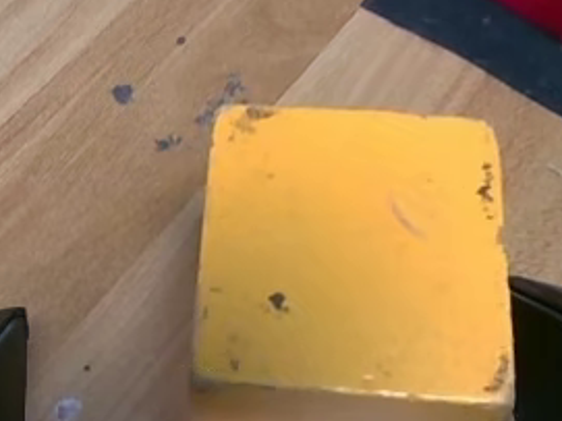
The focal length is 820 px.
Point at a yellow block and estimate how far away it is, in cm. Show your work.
Pixel: (351, 281)
Opposite edges: (196, 281), (509, 292)
Size in the image = sqrt((509 - 196)^2 + (292 - 281)^2) = 313 px
Actual size ≈ 3.7 cm
Distance = focal length * actual size / size in the image = 820 * 3.7 / 313 = 9.7 cm
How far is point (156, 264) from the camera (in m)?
0.143
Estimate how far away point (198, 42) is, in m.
0.161
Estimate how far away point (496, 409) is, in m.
0.094
